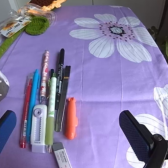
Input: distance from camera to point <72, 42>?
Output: ~29.3 centimeters
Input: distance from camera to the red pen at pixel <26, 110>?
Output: ~18.5 centimeters
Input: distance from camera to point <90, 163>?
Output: ~14.7 centimeters
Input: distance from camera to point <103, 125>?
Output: ~17.9 centimeters
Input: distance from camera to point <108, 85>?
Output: ~21.8 centimeters
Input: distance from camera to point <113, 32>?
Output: ~31.3 centimeters
